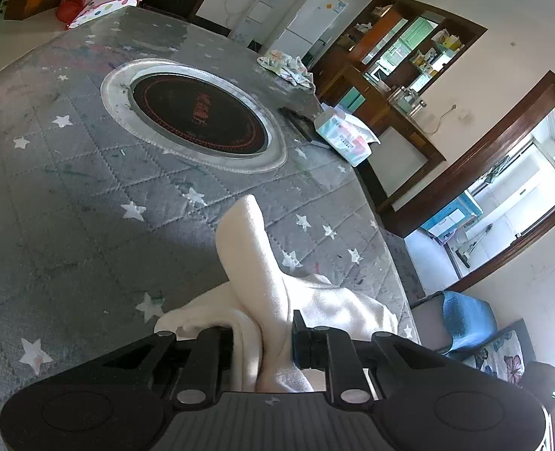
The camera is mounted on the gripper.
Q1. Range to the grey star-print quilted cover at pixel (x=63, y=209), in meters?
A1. 0.179

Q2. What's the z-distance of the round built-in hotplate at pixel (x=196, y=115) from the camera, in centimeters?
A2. 38.0

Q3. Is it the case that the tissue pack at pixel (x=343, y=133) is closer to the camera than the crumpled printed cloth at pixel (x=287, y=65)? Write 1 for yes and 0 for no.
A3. 1

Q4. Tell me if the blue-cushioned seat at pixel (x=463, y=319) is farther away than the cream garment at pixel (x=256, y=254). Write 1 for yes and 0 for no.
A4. 1

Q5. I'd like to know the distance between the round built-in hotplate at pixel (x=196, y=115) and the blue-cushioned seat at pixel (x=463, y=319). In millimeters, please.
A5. 1085

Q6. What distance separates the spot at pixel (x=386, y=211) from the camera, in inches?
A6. 90.2

